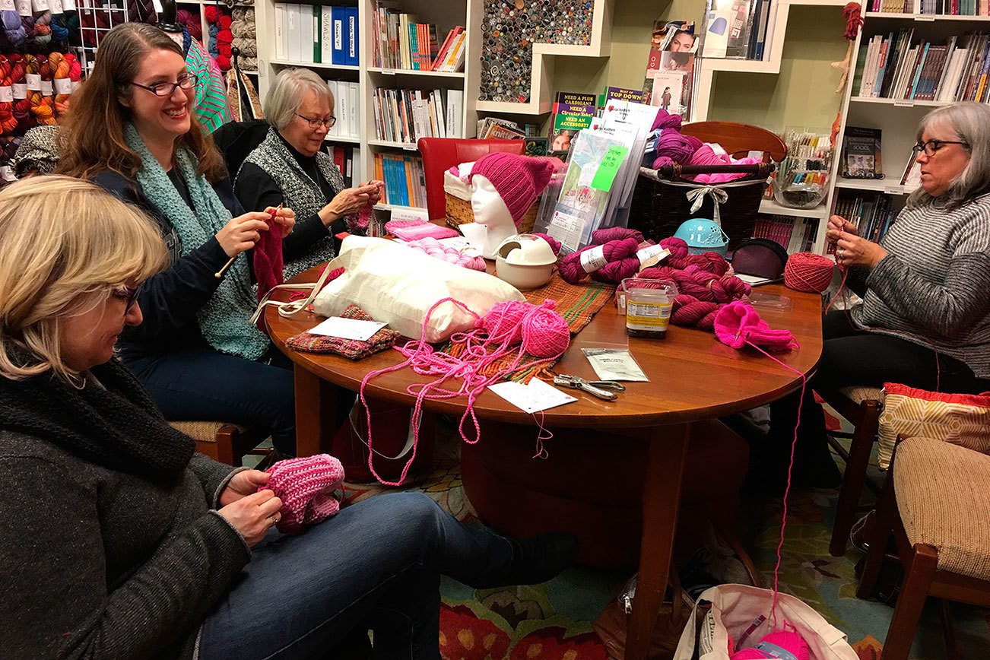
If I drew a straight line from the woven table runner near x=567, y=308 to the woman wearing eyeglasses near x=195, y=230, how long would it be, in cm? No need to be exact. Estimated: 92 cm.
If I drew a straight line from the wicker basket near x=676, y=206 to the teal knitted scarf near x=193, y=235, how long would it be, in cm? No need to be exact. Estimated: 124 cm.
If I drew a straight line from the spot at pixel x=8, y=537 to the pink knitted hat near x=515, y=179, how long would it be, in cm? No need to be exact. Estimated: 152 cm.
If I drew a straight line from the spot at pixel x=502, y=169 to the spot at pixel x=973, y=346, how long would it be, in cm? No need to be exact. Estimated: 125 cm.
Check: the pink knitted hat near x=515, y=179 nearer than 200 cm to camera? No.
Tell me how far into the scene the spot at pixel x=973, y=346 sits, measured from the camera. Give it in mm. Estimated at 2451 mm.
